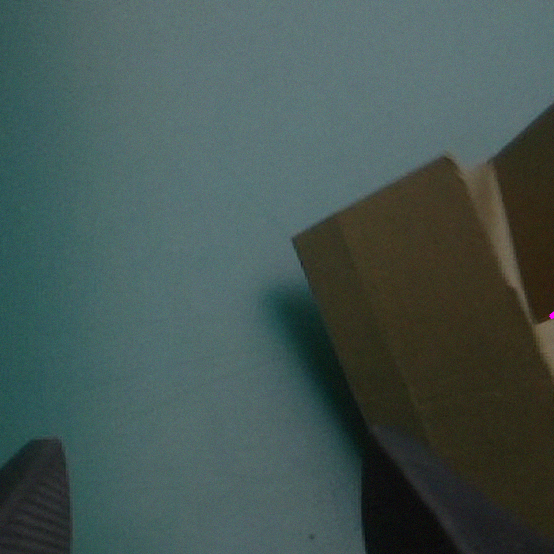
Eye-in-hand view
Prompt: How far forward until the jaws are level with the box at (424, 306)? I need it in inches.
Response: 6.4 in.

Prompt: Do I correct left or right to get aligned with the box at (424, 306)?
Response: I'd say right.

